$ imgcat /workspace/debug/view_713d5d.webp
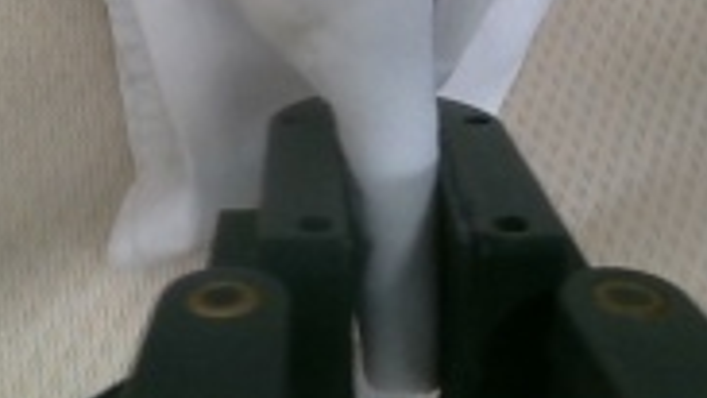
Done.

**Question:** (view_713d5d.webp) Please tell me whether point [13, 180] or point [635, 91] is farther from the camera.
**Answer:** Point [635, 91].

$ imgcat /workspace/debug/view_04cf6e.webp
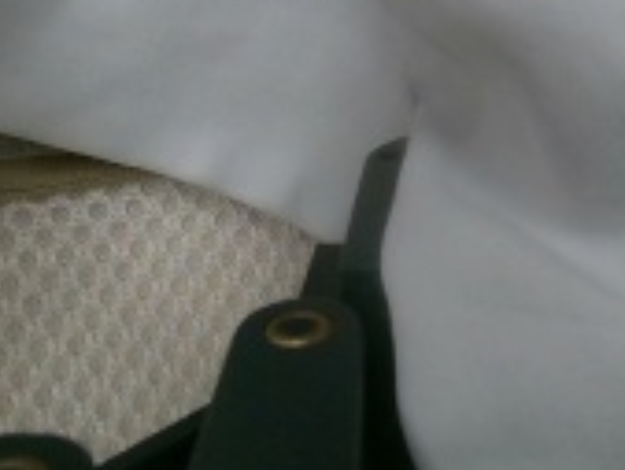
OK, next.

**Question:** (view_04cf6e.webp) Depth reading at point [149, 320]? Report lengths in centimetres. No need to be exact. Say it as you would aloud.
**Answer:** Twelve centimetres.

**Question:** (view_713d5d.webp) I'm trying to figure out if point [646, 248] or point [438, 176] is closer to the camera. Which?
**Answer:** Point [438, 176].

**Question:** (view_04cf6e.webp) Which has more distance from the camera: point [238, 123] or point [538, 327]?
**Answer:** Point [238, 123].

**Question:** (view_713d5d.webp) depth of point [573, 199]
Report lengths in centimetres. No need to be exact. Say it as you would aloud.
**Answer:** Sixteen centimetres.

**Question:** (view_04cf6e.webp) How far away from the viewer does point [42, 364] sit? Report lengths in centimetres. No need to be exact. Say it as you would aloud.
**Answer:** Twelve centimetres.

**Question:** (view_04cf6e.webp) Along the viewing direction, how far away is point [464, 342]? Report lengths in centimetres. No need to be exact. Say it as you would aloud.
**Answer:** Seven centimetres.

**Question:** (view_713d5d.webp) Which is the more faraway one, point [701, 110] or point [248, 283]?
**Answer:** Point [701, 110].

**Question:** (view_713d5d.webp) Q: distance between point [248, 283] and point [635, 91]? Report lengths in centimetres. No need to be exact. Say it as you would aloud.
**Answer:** Twelve centimetres.

